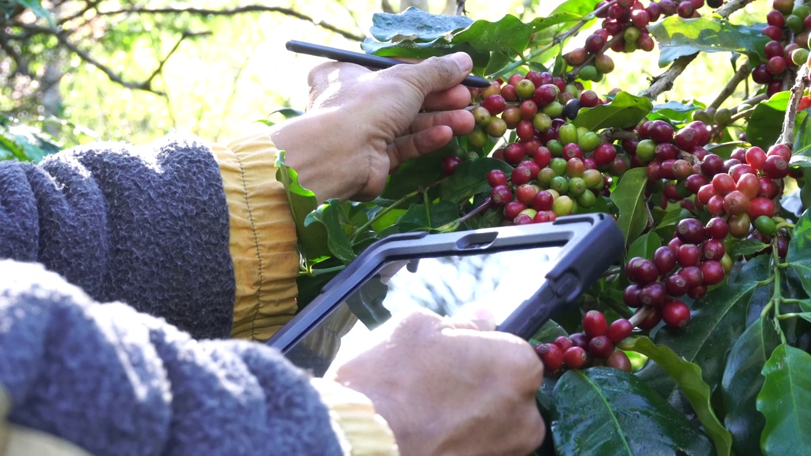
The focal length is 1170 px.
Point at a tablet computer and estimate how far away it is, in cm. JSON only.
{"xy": [455, 282], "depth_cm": 62.7}
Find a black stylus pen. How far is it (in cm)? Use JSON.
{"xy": [361, 59], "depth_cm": 81.2}
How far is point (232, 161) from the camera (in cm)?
71.6
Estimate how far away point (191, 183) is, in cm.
68.4
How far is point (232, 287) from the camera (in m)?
0.689
